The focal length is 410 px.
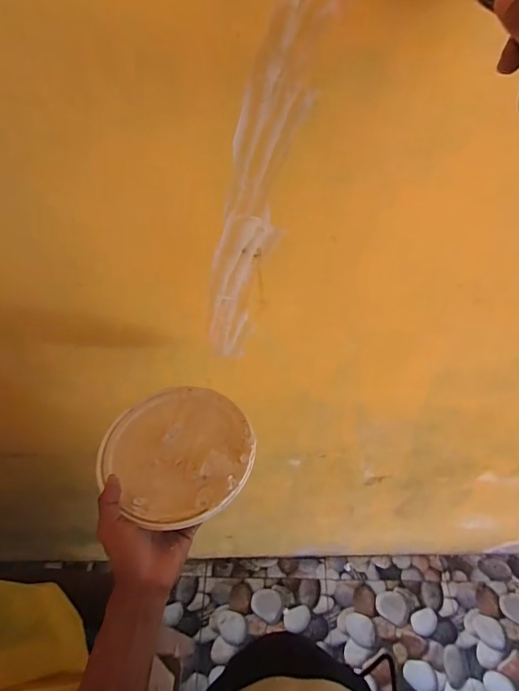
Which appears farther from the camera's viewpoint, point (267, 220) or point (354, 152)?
point (267, 220)

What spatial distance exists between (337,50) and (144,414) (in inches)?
16.99

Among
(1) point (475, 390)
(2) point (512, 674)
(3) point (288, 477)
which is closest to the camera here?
(1) point (475, 390)

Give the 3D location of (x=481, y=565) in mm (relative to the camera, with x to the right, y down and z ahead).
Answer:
(776, 769, 1434)

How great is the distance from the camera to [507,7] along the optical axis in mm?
244

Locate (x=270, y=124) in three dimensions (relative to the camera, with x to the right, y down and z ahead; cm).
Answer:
(1.0, -19.5, 36.1)

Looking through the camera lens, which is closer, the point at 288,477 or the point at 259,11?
the point at 259,11

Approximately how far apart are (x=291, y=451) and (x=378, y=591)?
35.56 inches

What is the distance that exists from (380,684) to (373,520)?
0.518 metres

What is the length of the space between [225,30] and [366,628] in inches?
60.83

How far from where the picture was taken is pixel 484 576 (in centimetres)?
141.0

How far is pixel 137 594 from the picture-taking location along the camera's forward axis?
395 millimetres

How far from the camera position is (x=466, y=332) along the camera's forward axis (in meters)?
0.566

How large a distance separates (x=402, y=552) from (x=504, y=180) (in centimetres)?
138.8

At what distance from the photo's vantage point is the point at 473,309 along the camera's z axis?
532 millimetres

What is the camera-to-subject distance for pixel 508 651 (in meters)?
1.282

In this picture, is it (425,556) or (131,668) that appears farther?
(425,556)

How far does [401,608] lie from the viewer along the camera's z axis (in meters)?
1.357

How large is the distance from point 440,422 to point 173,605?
43.13 inches

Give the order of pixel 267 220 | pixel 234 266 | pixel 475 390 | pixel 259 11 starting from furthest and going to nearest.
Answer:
pixel 475 390
pixel 234 266
pixel 267 220
pixel 259 11

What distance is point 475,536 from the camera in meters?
1.301

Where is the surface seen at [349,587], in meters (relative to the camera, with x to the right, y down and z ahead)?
(0.304, 0.820, 1.391)

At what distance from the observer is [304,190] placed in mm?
409
